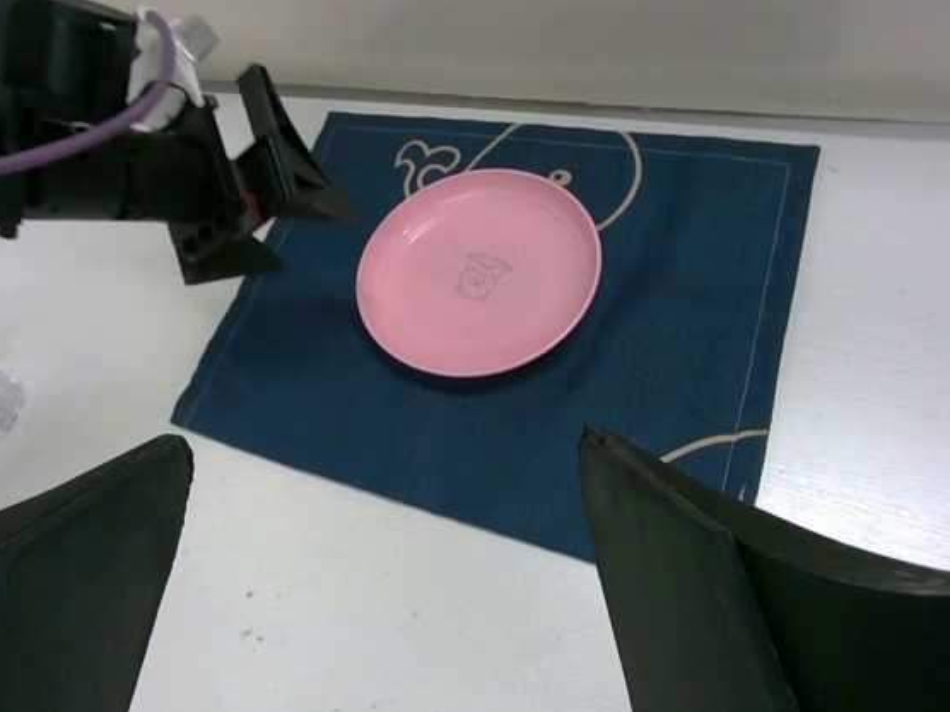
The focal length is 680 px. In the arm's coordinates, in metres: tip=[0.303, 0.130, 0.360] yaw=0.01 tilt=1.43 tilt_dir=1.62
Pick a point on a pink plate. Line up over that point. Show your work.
Pink plate: pixel (480, 268)
Spot straight below the gripper: (551, 657)
Offset right in the picture: about -0.022 m
Offset up in the picture: about 0.299 m
Picture right, in the arm's axes = (cos(yaw), sin(yaw)) = (cos(0.01), sin(0.01)) = (1.000, 0.010)
Picture up, in the arm's axes = (-sin(yaw), cos(yaw)) = (-0.010, 1.000)
Move = offset right * picture right + offset up * picture up = -0.022 * (1.000, 0.010) + 0.299 * (-0.010, 1.000) = (-0.025, 0.299) m
New position = tip + move = (0.303, 0.130) + (-0.025, 0.299) = (0.278, 0.429) m
Distance to move = sqrt((-0.025)^2 + 0.299^2) = 0.300 m
Lined up before moving (within 0.02 m)? 0.300 >= 0.02, so no
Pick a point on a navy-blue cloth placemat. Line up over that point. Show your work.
Navy-blue cloth placemat: pixel (670, 361)
Spot straight below the gripper: (551, 657)
Offset right in the picture: about 0.109 m
Offset up in the picture: about 0.191 m
Picture right, in the arm's axes = (cos(yaw), sin(yaw)) = (cos(0.01), sin(0.01)) = (1.000, 0.010)
Picture up, in the arm's axes = (-sin(yaw), cos(yaw)) = (-0.010, 1.000)
Move = offset right * picture right + offset up * picture up = 0.109 * (1.000, 0.010) + 0.191 * (-0.010, 1.000) = (0.107, 0.192) m
New position = tip + move = (0.303, 0.130) + (0.107, 0.192) = (0.410, 0.322) m
Distance to move = sqrt(0.107^2 + 0.192^2) = 0.220 m
Lined up before moving (within 0.02 m)? 0.220 >= 0.02, so no
